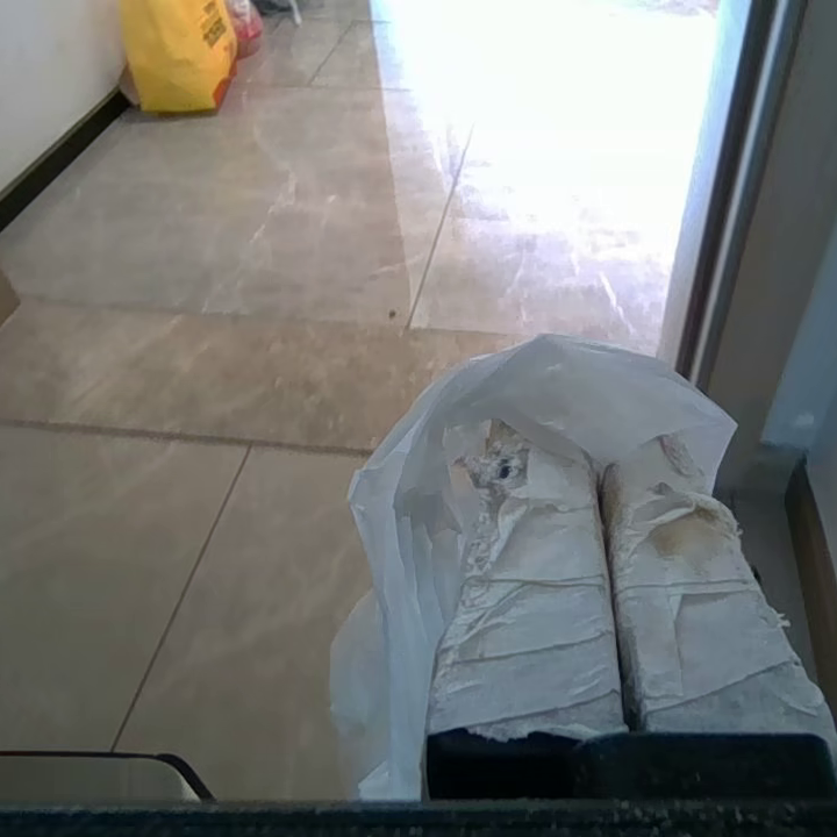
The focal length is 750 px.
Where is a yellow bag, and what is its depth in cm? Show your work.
Pixel: (179, 52)
Edges: (126, 58), (237, 58)
Span in the image = 237 - 126 = 111 px
True span ≈ 23.3 cm
Distance = focal length × true span / span in the image = 750 × 23.3 / 111 = 157.4 cm
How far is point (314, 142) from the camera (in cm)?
155.2
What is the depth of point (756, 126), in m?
0.64
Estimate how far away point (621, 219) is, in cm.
137.1
